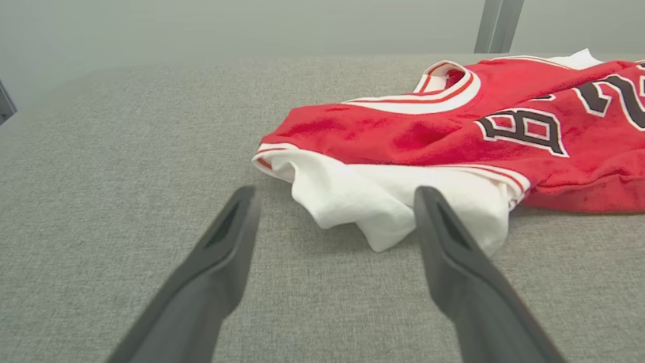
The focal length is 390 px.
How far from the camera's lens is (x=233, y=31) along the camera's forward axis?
28.65 inches

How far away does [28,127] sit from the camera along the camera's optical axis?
0.345 metres

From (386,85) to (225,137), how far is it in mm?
160

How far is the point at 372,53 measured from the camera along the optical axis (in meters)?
0.766

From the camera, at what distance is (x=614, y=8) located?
28.71 inches

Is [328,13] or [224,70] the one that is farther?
[328,13]

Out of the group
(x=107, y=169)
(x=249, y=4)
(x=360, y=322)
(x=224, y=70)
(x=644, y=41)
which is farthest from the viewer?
(x=644, y=41)

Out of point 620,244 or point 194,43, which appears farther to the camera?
point 194,43

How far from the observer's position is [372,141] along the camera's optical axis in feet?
0.774

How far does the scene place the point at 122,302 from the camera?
195mm

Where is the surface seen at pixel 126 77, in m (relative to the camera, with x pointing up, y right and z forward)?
(0.116, -0.217, 0.422)

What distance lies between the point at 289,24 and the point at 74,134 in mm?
501

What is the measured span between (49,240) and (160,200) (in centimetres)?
6.7

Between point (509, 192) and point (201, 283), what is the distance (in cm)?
16.6

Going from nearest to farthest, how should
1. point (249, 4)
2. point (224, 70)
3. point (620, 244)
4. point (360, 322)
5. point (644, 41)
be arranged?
point (360, 322) < point (620, 244) < point (224, 70) < point (249, 4) < point (644, 41)

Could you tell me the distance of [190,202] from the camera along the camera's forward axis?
0.804 feet

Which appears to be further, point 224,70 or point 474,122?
point 224,70

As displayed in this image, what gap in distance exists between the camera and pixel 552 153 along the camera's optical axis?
252 millimetres

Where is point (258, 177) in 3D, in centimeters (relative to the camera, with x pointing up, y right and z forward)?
(0.3, -4.4, 26.1)

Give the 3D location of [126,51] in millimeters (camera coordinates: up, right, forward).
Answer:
(253, -382, 740)

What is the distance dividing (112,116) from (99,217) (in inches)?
5.41

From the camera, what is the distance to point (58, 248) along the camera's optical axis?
222 millimetres

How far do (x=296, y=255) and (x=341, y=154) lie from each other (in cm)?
6.6
